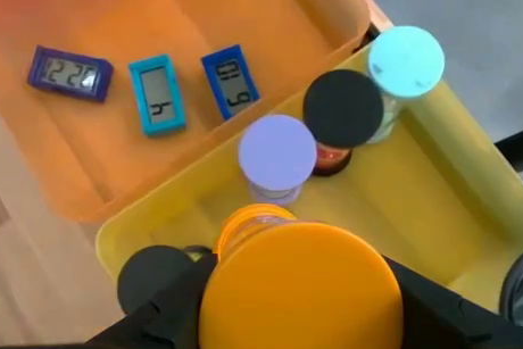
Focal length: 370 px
(1) Would the cap at pixel (343, 101) sit on the left once the photo is rotated through 180 degrees?
Solution: yes
(2) Would an on-camera flash light the cap at pixel (343, 101) more strongly than the orange-capped roll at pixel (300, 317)?
Solution: no
